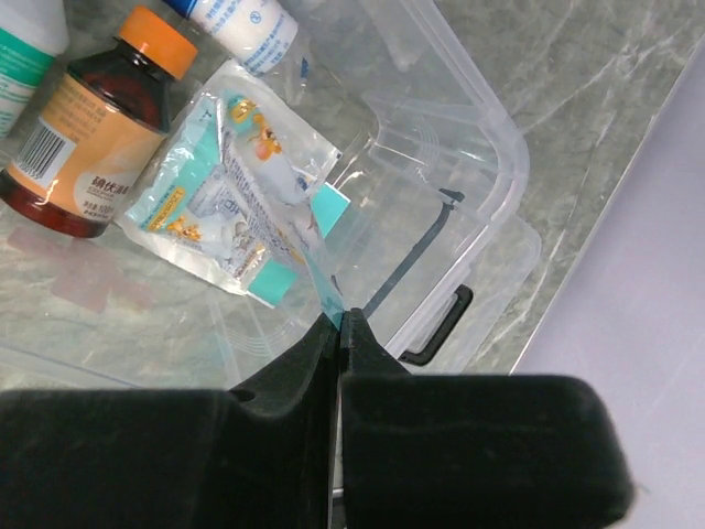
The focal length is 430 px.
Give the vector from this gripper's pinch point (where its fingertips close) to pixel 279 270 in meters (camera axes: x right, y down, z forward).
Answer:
(-0.044, -0.012, 0.099)

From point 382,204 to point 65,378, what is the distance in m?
0.228

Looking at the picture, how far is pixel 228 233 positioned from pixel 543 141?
26.2 centimetres

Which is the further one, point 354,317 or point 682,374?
point 682,374

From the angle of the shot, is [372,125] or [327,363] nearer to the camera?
[327,363]

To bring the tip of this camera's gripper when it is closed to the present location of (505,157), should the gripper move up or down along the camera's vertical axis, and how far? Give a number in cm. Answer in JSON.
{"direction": "up", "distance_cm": 6.0}

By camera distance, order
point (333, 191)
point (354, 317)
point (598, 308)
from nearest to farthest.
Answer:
point (354, 317) → point (333, 191) → point (598, 308)

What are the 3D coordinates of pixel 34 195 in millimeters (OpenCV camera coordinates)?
(-133, -27, 175)

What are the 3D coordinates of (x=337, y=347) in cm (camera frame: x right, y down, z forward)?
(-0.6, 2.1, 10.4)

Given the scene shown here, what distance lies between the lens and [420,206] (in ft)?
1.057

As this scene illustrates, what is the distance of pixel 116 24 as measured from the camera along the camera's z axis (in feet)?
0.647

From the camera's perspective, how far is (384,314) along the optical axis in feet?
0.728

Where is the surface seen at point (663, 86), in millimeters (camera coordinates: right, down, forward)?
(272, -157, 385)

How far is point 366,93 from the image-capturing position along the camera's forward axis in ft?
0.862

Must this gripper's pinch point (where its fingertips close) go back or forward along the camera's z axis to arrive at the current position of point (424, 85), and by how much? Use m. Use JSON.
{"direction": "forward", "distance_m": 0.027}

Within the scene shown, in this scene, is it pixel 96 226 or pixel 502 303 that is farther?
pixel 502 303

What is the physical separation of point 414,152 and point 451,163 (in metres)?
0.038

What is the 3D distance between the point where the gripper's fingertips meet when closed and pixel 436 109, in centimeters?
9.8

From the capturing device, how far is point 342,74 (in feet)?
0.828

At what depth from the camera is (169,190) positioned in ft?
0.682

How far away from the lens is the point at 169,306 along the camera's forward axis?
0.268m

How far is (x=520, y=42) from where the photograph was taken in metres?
0.298

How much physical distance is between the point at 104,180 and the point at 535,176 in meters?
0.314

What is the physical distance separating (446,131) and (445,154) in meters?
0.018

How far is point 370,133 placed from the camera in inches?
10.96

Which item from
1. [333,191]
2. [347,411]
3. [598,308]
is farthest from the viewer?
[598,308]
